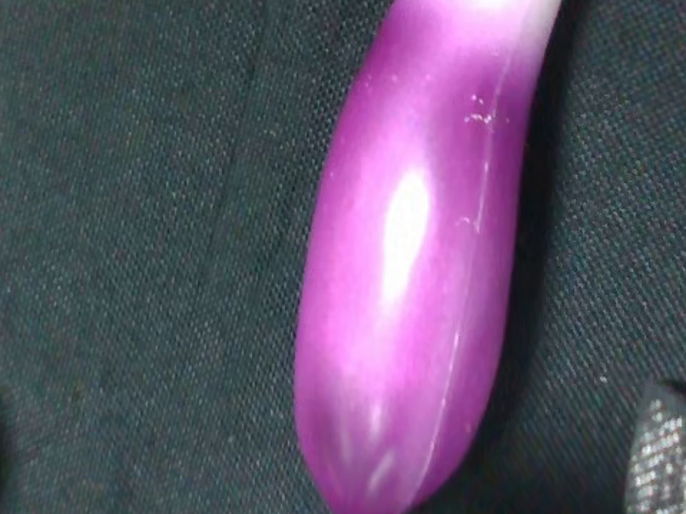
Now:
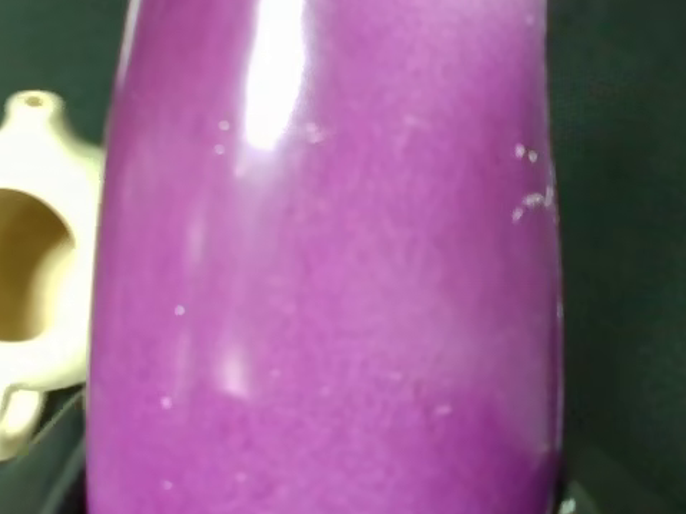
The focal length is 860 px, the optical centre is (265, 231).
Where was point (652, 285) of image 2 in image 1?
[551, 288]
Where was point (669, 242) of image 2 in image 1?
[559, 226]
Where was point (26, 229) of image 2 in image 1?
out of view
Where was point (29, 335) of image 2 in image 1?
out of view
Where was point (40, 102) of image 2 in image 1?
out of view
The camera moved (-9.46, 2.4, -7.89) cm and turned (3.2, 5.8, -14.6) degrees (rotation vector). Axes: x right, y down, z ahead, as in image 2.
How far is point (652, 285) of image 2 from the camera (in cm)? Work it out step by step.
Same point in image 1: (551, 288)
Lens distortion: small
With the camera's turn undone = (551, 288) rotated by (-3.2, -5.8, 14.6) degrees = (431, 392)
Parallax in x = 431 − 652 = -221 px
Pixels from centre = 431 − 265 = 166 px
Depth = (focal length × move right − pixels from centre × move ahead) ÷ parallax = (860 × (-9.46) − 166 × (-7.89)) ÷ (-221) = (-8135.6 − (-1309.74)) ÷ (-221) = -6825.86 ÷ (-221) = 30.9 cm
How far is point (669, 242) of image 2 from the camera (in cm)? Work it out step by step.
Same point in image 1: (559, 226)
Lens distortion: small
With the camera's turn undone = (559, 226) rotated by (-3.2, -5.8, 14.6) degrees = (452, 335)
Parallax in x = 452 − 669 = -217 px
Pixels from centre = 452 − 265 = 187 px
Depth = (focal length × move right − pixels from centre × move ahead) ÷ parallax = (860 × (-9.46) − 187 × (-7.89)) ÷ (-217) = (-8135.6 − (-1475.43)) ÷ (-217) = -6660.17 ÷ (-217) = 30.7 cm
